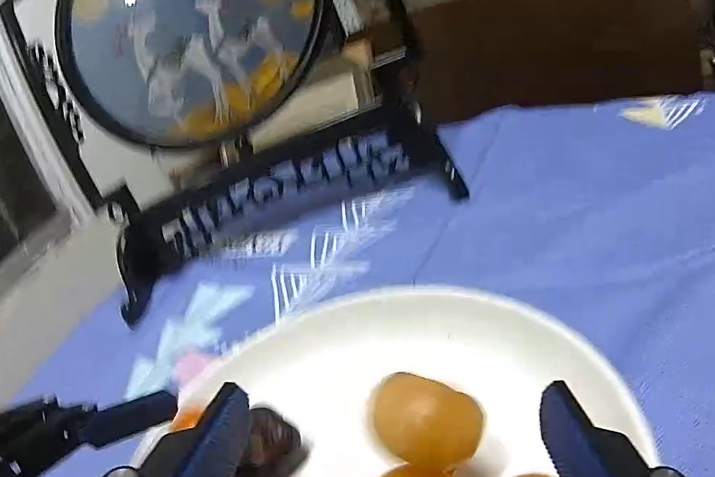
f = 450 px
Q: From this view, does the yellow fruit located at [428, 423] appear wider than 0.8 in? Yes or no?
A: yes
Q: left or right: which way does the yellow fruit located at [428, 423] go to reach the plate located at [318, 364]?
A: left
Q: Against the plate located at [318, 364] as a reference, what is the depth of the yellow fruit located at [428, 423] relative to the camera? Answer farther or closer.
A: closer
